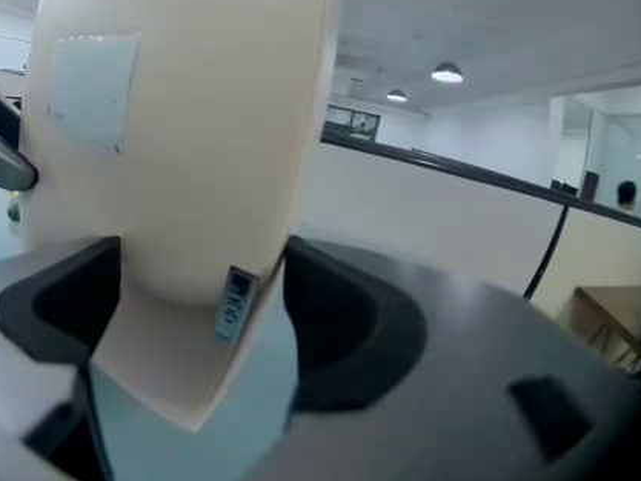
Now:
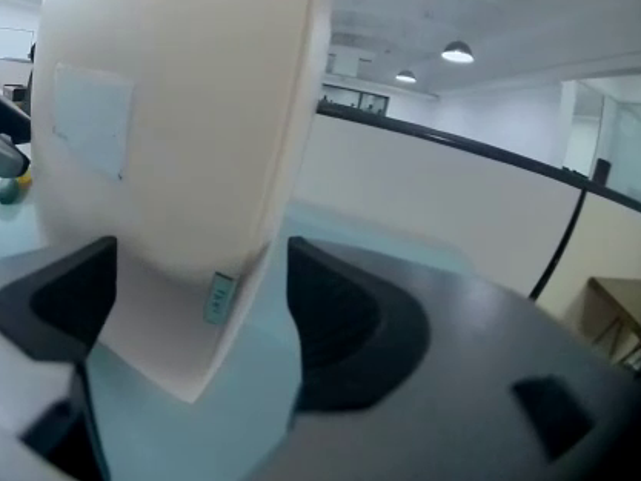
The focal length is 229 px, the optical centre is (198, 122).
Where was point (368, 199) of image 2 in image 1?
[356, 218]
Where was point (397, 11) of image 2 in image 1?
[388, 32]
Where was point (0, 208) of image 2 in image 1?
[12, 224]
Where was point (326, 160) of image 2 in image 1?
[317, 182]
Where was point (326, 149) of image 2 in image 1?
[317, 173]
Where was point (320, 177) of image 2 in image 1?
[312, 198]
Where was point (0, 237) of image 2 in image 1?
[15, 253]
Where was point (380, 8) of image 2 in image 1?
[372, 29]
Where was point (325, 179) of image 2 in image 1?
[316, 200]
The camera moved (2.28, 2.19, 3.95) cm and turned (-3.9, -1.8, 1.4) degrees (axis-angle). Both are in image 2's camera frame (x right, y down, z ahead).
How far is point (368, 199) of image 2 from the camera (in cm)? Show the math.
Match in image 1: (356, 218)
Lens distortion: too large to triangulate
Depth by eye ≈ 49.6 cm
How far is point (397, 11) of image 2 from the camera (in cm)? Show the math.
Match in image 1: (388, 32)
Lens distortion: too large to triangulate
Depth by eye ≈ 370.7 cm
